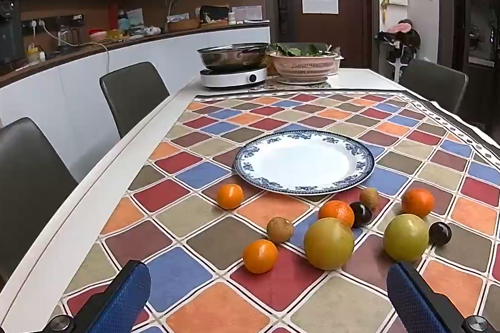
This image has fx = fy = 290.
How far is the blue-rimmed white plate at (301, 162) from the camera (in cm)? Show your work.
True span: about 21.7 cm
Edge pixels: (235, 162), (374, 162)
Span in the image = 374 - 235 = 139 px
Depth = focal length * true span / span in the image = 290 * 21.7 / 139 = 45.3 cm
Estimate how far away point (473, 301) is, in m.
0.205
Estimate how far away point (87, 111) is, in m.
1.112
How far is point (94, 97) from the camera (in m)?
1.168
